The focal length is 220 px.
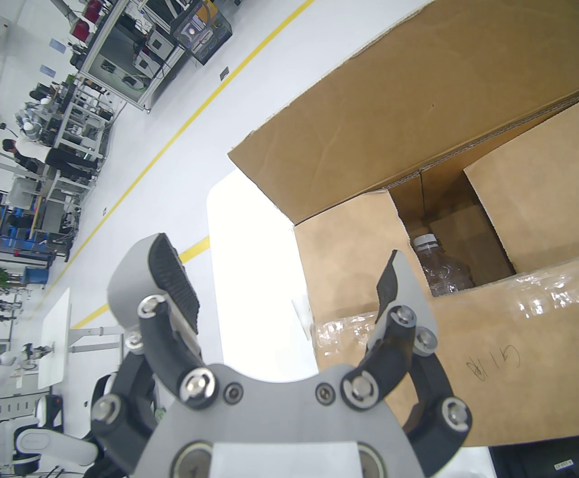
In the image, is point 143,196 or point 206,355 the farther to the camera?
point 143,196

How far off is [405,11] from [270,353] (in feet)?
5.95

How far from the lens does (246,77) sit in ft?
5.88

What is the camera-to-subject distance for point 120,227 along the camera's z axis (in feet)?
8.82

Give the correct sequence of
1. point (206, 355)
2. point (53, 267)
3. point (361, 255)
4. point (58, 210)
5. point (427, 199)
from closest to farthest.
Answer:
point (361, 255) < point (427, 199) < point (206, 355) < point (58, 210) < point (53, 267)

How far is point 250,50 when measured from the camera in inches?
73.33

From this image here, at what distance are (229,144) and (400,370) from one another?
6.231 ft

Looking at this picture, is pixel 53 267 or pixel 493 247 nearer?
pixel 493 247

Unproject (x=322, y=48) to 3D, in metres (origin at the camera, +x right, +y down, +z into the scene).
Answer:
(0.273, -1.292, 1.380)

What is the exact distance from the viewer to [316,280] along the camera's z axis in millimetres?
247

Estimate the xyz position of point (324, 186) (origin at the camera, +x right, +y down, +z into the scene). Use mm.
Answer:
(47, -61, 239)

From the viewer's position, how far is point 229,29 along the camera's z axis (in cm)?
213.0

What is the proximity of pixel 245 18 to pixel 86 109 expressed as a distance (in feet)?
12.27

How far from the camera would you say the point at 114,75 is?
2539 millimetres

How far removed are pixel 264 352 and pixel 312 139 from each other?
42.2 centimetres

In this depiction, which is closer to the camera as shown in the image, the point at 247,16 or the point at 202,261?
the point at 202,261

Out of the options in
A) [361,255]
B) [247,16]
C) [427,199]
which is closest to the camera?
[361,255]

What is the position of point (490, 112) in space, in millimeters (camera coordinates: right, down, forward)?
(179, -110, 169)

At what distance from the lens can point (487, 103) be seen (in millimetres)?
163

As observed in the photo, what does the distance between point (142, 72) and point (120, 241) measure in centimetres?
214.1

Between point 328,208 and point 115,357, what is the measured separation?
2.78 m

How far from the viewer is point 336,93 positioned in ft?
0.56

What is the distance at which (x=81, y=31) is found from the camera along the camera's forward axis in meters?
2.22
